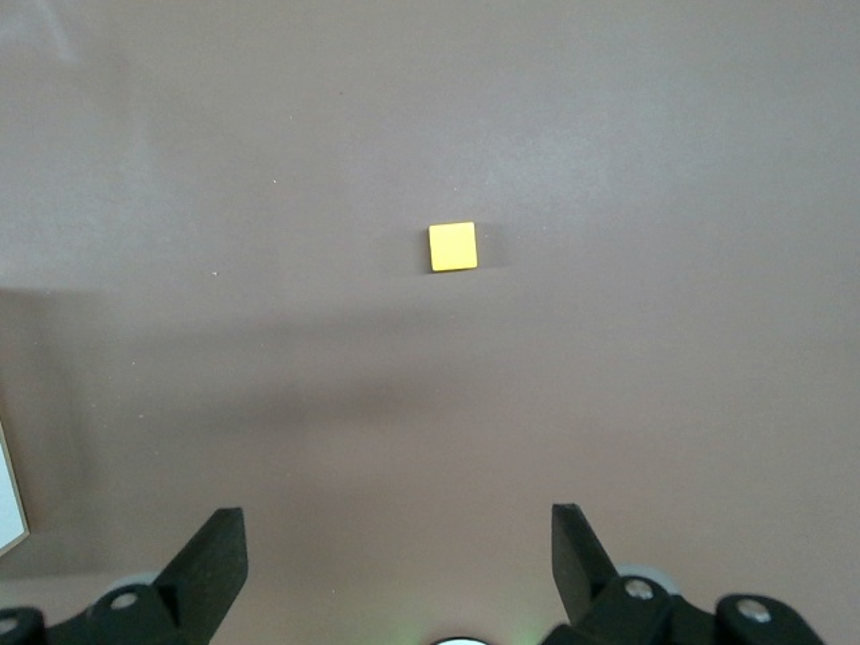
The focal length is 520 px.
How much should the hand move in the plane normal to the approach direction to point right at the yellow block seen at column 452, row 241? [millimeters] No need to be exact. Right 36 mm and up 104 mm.
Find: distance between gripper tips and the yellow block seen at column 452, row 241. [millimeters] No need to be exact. Approx. 447 mm.
